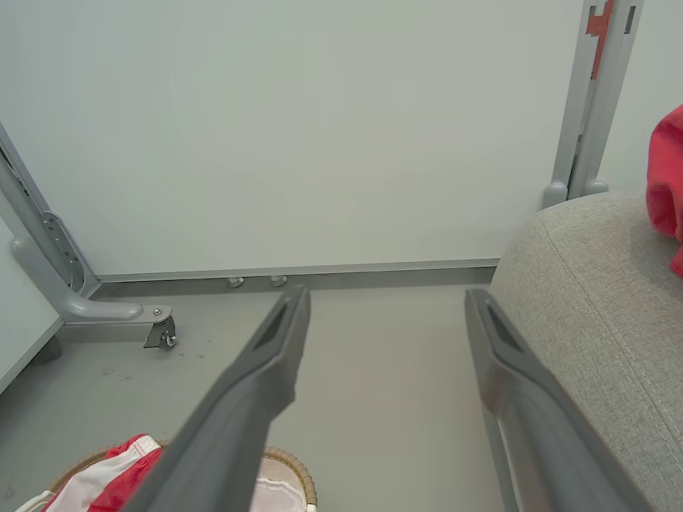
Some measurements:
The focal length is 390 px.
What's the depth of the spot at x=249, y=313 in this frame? 853 millimeters
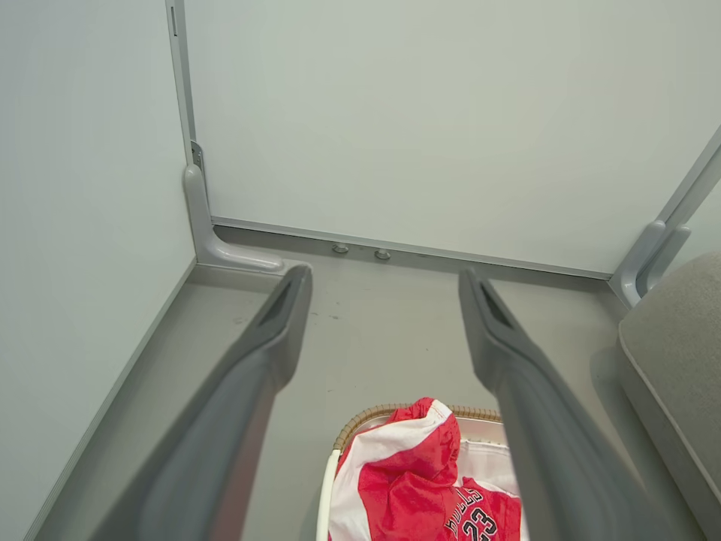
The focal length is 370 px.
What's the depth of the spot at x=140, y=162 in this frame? 449 millimeters
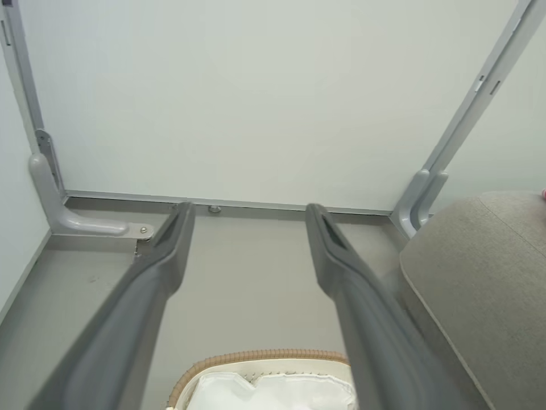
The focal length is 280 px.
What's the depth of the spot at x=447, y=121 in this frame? 742 millimeters
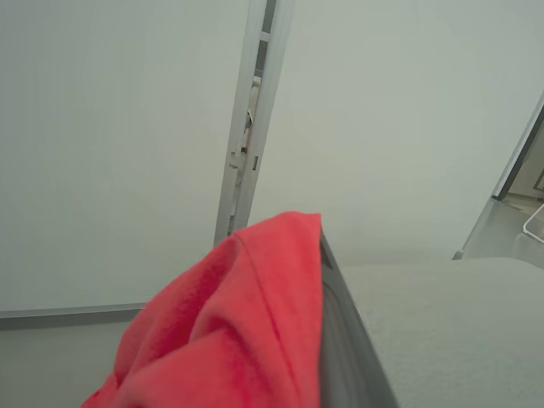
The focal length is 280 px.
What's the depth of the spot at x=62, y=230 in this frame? 612 millimeters
